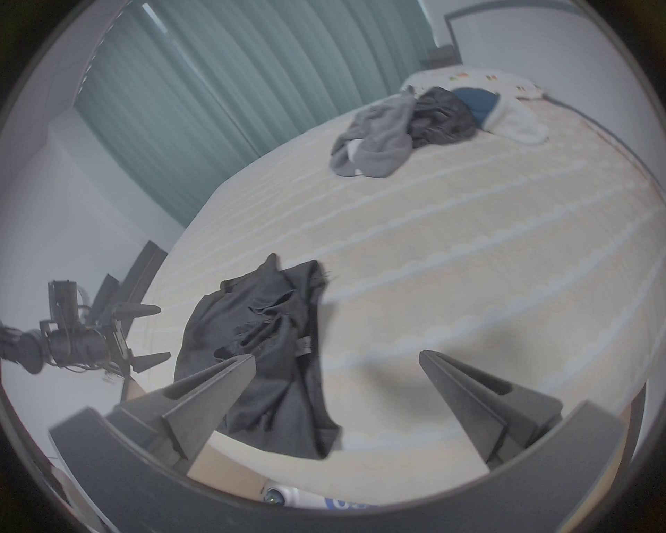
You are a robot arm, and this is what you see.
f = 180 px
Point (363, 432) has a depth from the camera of 118 mm.
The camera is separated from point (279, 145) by 1350 mm.
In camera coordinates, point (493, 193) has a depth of 187 mm.
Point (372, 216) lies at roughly 262 mm from the camera.
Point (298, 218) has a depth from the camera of 348 mm.
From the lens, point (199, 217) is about 923 mm away.
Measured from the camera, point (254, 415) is 146 mm away.
